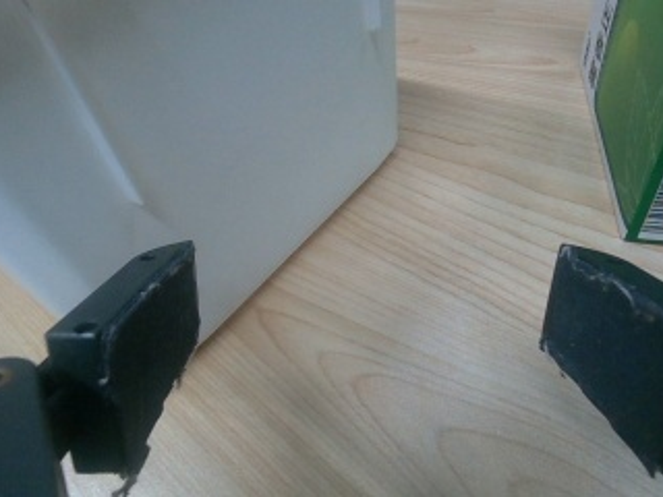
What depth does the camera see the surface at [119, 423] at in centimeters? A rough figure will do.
about 6 cm

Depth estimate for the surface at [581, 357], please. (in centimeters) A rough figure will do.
about 8 cm

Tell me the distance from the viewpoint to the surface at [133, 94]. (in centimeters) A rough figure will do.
about 10 cm

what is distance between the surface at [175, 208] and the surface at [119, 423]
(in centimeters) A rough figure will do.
about 7 cm

